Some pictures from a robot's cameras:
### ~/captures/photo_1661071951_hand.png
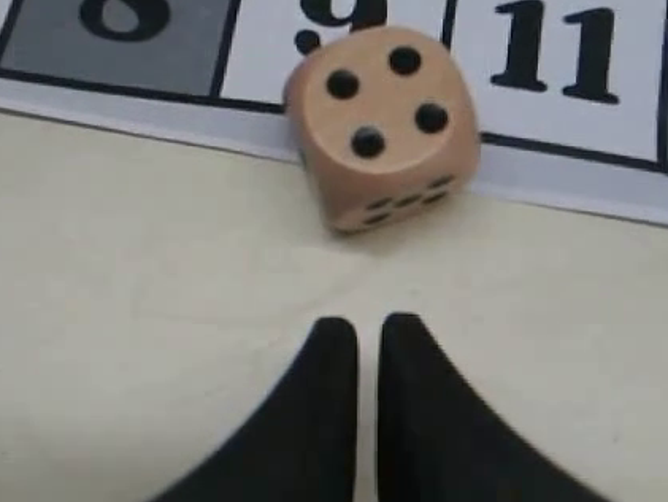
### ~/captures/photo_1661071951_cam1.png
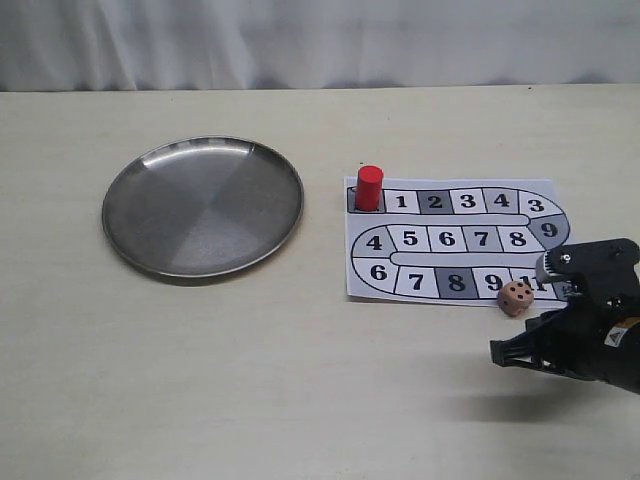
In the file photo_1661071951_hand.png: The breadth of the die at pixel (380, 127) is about 3.0 centimetres.
